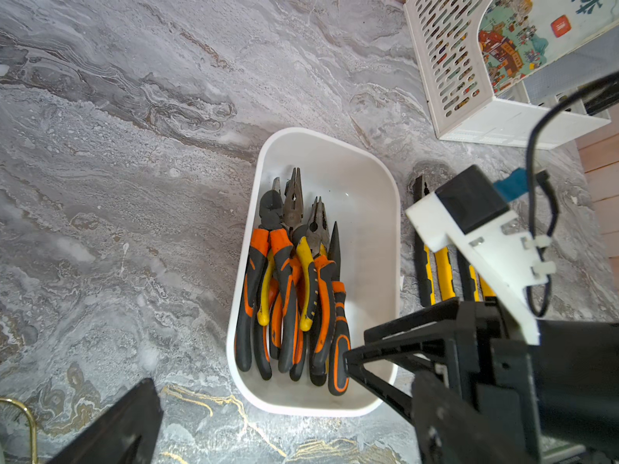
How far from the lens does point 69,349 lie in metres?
0.198

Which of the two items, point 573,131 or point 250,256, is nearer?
point 250,256

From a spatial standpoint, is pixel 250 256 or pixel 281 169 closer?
pixel 250 256

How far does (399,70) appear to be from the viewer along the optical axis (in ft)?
1.482

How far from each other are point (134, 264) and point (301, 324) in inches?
6.53

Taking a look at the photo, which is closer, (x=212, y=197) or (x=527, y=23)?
(x=212, y=197)

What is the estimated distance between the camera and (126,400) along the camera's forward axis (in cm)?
7.0

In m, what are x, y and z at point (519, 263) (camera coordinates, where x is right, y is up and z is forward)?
(0.108, -0.015, 0.145)

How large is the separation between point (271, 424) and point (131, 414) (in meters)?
0.220

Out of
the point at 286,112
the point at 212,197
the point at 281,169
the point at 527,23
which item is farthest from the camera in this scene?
the point at 527,23

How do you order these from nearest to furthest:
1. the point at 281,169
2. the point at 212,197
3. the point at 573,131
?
the point at 212,197
the point at 281,169
the point at 573,131

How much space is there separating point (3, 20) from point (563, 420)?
512 millimetres

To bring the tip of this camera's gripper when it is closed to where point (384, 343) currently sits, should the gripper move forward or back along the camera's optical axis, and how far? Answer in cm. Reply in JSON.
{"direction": "forward", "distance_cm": 8.5}

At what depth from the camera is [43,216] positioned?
211 millimetres

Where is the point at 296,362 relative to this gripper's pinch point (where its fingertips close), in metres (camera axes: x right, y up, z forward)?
(-0.003, -0.054, 0.131)

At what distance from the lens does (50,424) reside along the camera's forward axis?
0.599ft

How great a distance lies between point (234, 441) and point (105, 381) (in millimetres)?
125

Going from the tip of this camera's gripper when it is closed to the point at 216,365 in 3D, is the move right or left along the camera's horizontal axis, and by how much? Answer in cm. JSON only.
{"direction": "left", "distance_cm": 8.1}

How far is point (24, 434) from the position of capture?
175 mm

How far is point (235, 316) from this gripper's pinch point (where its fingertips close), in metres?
0.115

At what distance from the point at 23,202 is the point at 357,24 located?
49.4 cm

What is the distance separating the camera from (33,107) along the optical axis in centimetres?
22.6

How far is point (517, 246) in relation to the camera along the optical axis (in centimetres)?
14.6

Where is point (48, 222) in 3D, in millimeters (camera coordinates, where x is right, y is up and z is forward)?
(-234, 8, 212)

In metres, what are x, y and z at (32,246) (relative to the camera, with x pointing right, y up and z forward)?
(-0.241, -0.012, 0.203)

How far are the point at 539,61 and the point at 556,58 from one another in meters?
0.016

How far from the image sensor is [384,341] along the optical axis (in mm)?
181
